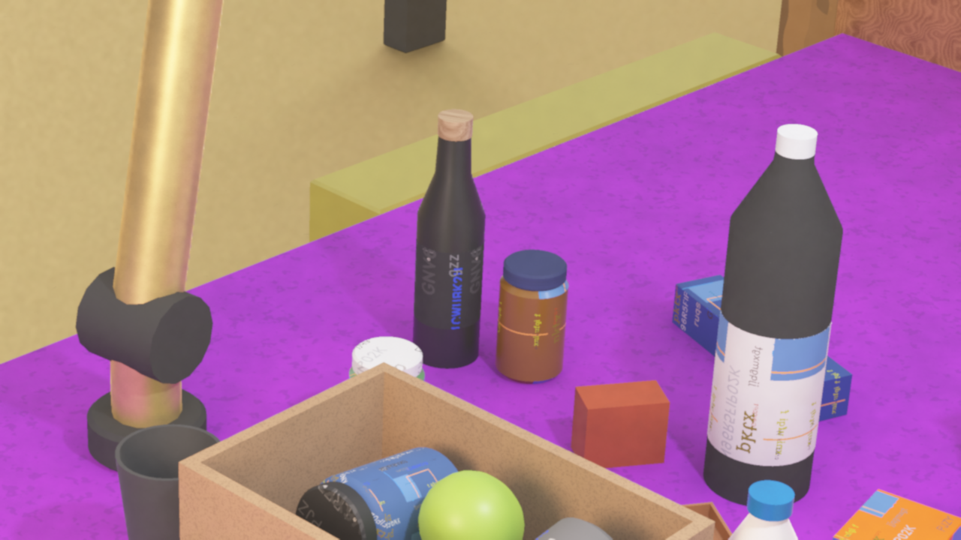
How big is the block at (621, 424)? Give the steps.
Physical size ≈ 7.9 cm
Edges: (572, 428), (667, 421)
Size in the image = √((667 − 572)² + (428 − 421)²) = 95 px
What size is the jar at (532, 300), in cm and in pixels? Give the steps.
Physical size ≈ 11.8 cm
Edges: (528, 383), (536, 249)
Size in the image = √((536 − 528)² + (383 − 249)²) = 134 px
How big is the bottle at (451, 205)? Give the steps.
Physical size ≈ 23.6 cm
Edges: (445, 368), (455, 110)
Size in the image = √((455 − 445)² + (368 − 110)²) = 258 px
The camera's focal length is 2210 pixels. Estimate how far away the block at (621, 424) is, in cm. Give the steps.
Distance from the camera = focal length × physical size ÷ size in the image = 2210 × 7.9 ÷ 95 = 183.8 cm
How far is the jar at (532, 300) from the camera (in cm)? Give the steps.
Distance from the camera = focal length × physical size ÷ size in the image = 2210 × 11.8 ÷ 134 = 194.6 cm
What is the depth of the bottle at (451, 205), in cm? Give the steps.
Distance from the camera = focal length × physical size ÷ size in the image = 2210 × 23.6 ÷ 258 = 202.2 cm
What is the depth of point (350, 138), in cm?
457.7
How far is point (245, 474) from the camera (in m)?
1.529
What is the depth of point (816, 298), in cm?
170.8
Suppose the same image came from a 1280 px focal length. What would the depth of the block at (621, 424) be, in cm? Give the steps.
Distance from the camera = focal length × physical size ÷ size in the image = 1280 × 7.9 ÷ 95 = 106.4 cm
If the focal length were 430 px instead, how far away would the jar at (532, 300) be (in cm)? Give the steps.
Distance from the camera = focal length × physical size ÷ size in the image = 430 × 11.8 ÷ 134 = 37.9 cm
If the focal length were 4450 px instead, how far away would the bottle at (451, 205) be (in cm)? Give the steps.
Distance from the camera = focal length × physical size ÷ size in the image = 4450 × 23.6 ÷ 258 = 407.1 cm
